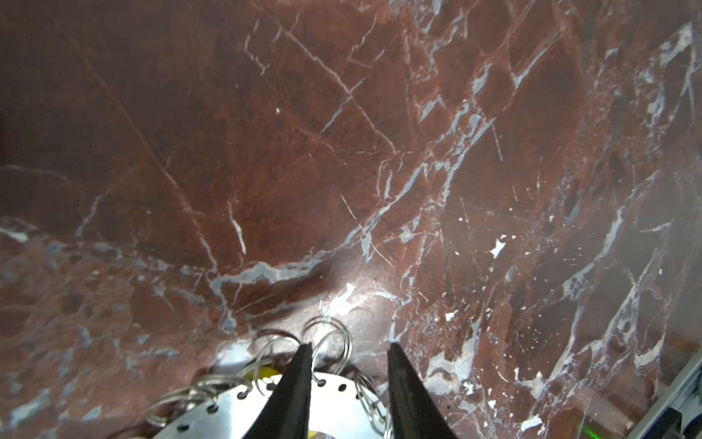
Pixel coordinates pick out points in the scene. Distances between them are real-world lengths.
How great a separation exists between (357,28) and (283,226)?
0.084 metres

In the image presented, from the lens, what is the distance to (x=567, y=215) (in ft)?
0.581

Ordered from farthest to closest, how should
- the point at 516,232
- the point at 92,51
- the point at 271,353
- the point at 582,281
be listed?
the point at 582,281
the point at 516,232
the point at 271,353
the point at 92,51

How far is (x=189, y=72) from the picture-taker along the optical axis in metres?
0.085

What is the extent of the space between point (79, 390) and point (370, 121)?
14.6 centimetres

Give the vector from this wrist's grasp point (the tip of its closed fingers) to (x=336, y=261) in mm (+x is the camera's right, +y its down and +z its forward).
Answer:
(-5, -32, 22)

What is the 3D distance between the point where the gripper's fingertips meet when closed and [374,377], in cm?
5.3

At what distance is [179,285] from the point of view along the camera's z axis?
9.3 cm

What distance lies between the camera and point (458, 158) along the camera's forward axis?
0.133 meters

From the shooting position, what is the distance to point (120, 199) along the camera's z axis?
8.3 centimetres

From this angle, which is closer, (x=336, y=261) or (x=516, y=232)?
(x=336, y=261)

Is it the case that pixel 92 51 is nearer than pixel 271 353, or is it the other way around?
pixel 92 51

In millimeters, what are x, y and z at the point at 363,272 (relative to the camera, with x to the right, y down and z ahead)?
(7, 25, 122)

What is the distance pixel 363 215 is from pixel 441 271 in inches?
2.35

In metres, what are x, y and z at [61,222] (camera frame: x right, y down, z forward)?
(-0.092, 0.001, 0.079)

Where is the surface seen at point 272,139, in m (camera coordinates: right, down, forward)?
(-0.031, -0.029, 0.098)

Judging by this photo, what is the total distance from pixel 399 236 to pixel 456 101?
0.071m

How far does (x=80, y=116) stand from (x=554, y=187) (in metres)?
0.240

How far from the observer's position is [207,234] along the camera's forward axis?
9.4cm

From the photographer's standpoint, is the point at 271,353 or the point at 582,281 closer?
the point at 271,353

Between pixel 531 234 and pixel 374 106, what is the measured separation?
5.36 inches

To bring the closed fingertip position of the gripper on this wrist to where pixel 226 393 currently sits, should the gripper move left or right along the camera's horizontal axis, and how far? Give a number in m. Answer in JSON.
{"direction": "left", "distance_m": 0.051}

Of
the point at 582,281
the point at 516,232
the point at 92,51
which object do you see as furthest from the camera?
the point at 582,281

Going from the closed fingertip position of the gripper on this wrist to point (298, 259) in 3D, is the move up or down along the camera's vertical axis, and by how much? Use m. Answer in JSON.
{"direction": "up", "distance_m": 0.034}

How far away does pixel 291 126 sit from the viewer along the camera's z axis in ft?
0.326

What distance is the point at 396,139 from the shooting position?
0.385 feet

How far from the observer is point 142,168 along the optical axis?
0.275ft
